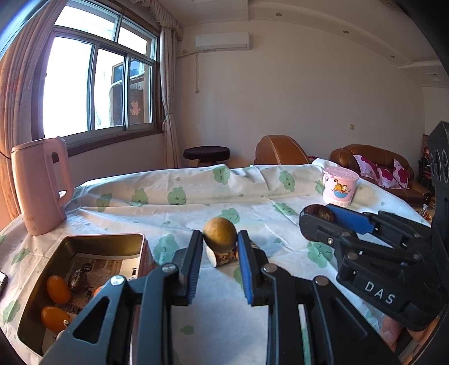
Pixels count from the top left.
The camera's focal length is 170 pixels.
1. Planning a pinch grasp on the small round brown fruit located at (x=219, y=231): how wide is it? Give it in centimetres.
2.6
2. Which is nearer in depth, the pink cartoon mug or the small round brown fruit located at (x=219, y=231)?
small round brown fruit
